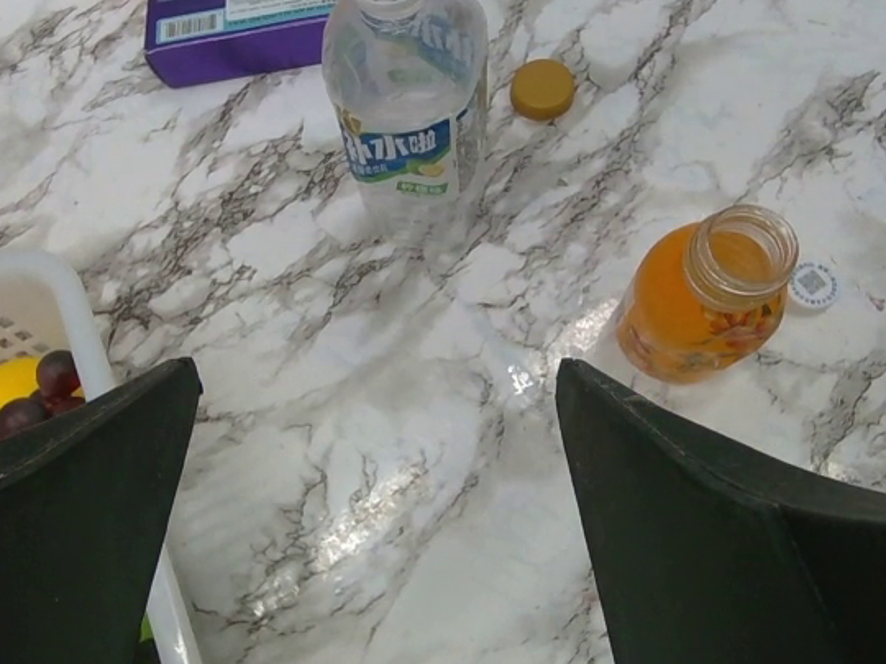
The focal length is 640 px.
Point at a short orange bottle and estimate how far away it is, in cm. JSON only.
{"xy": [704, 299], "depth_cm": 26.2}
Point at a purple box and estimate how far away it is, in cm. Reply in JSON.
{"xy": [256, 25], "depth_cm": 41.4}
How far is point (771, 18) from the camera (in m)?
0.416
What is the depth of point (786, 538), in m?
0.065
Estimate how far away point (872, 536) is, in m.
0.053
